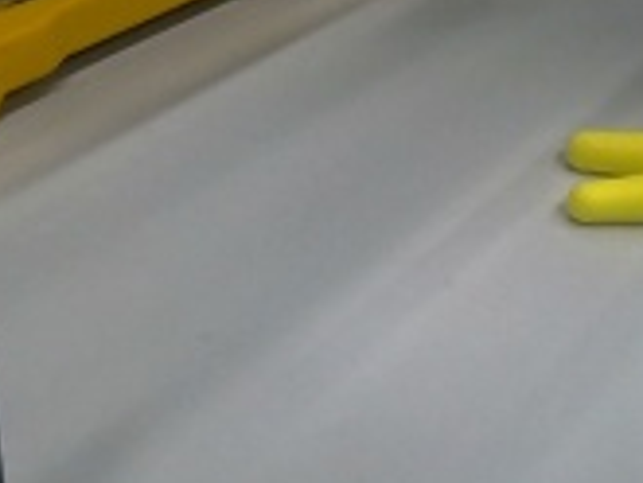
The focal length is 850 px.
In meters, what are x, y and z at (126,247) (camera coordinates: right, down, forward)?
(-0.049, 0.002, 0.214)

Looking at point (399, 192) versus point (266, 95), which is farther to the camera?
point (266, 95)

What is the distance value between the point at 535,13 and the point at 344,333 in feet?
0.566

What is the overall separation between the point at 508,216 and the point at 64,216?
11.6cm

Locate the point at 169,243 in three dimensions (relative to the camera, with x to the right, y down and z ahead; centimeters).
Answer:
(-3.8, 0.1, 21.5)

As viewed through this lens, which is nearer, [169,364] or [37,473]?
[37,473]

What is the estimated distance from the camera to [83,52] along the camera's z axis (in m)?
0.282

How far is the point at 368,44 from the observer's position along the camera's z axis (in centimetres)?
29.1

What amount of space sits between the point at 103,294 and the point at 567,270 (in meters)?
0.114

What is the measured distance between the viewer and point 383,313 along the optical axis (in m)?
0.198

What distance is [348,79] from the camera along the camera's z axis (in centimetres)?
27.4

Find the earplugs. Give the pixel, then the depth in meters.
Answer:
(617,177), 0.236 meters

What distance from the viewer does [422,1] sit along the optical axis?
12.46 inches

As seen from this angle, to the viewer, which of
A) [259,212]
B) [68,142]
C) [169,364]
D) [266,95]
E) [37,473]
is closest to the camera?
[37,473]

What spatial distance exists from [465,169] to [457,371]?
0.075 meters

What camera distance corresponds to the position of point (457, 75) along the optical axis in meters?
0.279

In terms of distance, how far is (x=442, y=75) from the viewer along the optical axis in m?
0.279

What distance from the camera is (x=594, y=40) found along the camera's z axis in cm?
29.9
